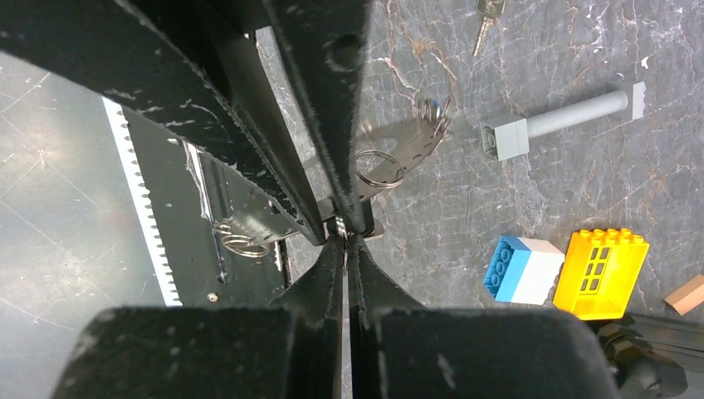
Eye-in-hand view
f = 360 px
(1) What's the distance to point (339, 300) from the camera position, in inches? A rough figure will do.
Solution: That's 3 in.
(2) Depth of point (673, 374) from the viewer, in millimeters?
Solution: Maybe 357 mm.
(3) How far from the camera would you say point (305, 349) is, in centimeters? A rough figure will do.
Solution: 4 cm or so.
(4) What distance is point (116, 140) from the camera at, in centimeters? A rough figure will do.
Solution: I'd estimate 31 cm.
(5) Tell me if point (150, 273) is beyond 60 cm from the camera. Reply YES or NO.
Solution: NO.
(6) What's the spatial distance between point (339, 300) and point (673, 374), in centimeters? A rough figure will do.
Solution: 45 cm
